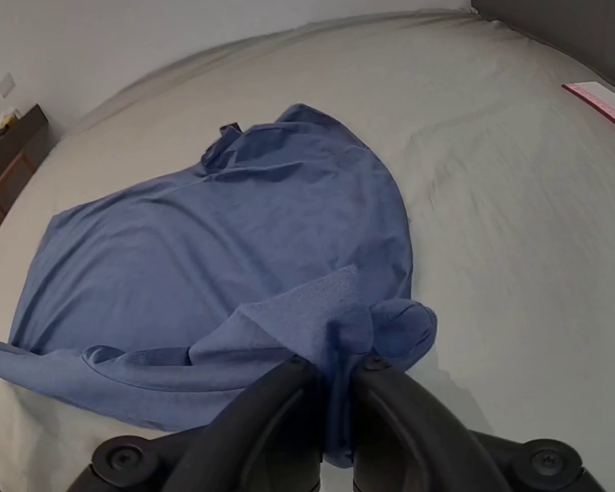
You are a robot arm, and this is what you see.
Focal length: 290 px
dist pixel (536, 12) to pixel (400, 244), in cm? 94.8 centimeters.
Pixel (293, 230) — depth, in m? 0.298 meters.
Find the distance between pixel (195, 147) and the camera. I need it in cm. 47.4 centimeters.
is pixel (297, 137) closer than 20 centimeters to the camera No.
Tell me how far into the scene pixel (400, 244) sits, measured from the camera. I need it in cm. 25.0 centimeters.
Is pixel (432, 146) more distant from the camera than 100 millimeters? Yes.
